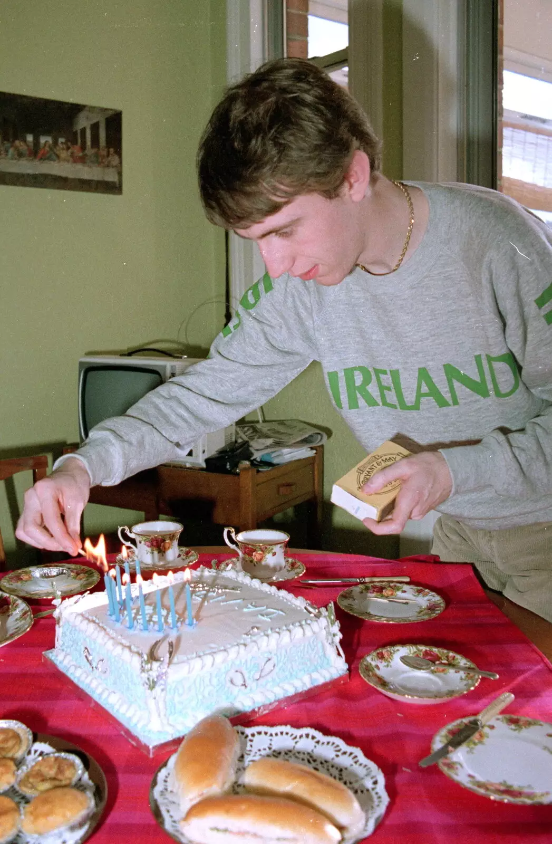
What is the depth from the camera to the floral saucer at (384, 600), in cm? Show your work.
Edges: (337, 603), (445, 603)
True span parallel to the image plane: about 20.1 cm
Span in pixels = 445 - 337 = 108 px
Focal length: about 750 px
Depth = focal length * true span / span in pixels = 750 * 20.1 / 108 = 139.6 cm
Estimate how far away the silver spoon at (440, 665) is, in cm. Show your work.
Edges: (400, 660), (498, 678)
True span parallel to the image plane: about 15.0 cm
Span in pixels = sqrt((498 - 400)^2 + (678 - 660)^2) = 100 px
Depth = focal length * true span / span in pixels = 750 * 15.0 / 100 = 112.5 cm
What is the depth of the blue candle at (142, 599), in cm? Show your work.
Edges: (138, 575), (145, 630)
True span parallel to the image plane: about 8.6 cm
Span in pixels = sqrt((145 - 138)^2 + (630 - 575)^2) = 55 px
Depth = focal length * true span / span in pixels = 750 * 8.6 / 55 = 117.3 cm
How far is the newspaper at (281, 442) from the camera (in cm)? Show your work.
Edges: (237, 440), (326, 433)
True span parallel to the image plane: about 36.5 cm
Span in pixels = sqrt((326 - 237)^2 + (440 - 433)^2) = 89 px
Depth = focal length * true span / span in pixels = 750 * 36.5 / 89 = 307.6 cm
